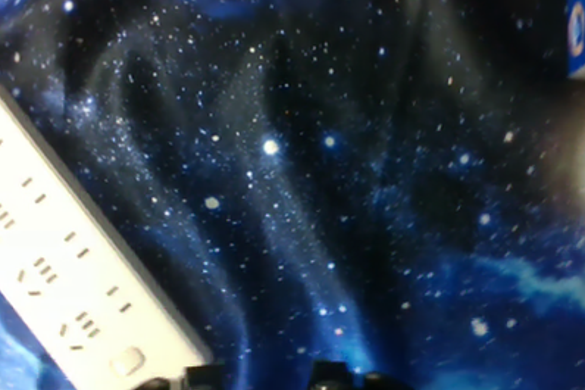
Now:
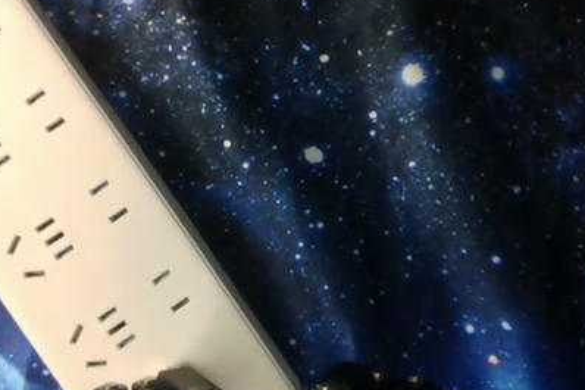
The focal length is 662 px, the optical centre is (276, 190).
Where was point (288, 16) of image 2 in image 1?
[190, 112]
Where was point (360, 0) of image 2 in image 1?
[235, 99]
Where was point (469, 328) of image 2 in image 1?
[322, 312]
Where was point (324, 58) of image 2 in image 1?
[215, 138]
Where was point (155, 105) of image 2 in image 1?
[107, 176]
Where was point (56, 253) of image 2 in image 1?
[47, 279]
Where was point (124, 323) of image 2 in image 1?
[91, 321]
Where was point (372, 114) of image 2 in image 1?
[249, 173]
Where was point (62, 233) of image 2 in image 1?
[49, 266]
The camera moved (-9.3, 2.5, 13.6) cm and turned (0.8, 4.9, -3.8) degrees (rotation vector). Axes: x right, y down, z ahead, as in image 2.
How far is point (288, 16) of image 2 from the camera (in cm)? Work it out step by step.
Same point in image 1: (190, 112)
Lens distortion: small
With the camera's turn undone = (190, 112) rotated by (-0.8, -4.9, 3.8) degrees = (137, 113)
Shift in x = 137 - 288 = -151 px
Pixels from centre = 137 - 276 = -139 px
Depth = (focal length * move right - pixels from centre * move ahead) / shift = (662 * (-9.3) - (-139) * 13.6) / (-151) = (-6156.6 - (-1890.4)) / (-151) = -4266.2 / (-151) = 28.3 cm
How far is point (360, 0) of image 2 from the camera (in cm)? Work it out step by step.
Same point in image 1: (235, 99)
Lens distortion: small
With the camera's turn undone = (235, 99) rotated by (-0.8, -4.9, 3.8) degrees = (184, 103)
Shift in x = 184 - 360 = -176 px
Pixels from centre = 184 - 276 = -92 px
Depth = (focal length * move right - pixels from centre * move ahead) / shift = (662 * (-9.3) - (-92) * 13.6) / (-176) = (-6156.6 - (-1251.2)) / (-176) = -4905.4 / (-176) = 27.9 cm
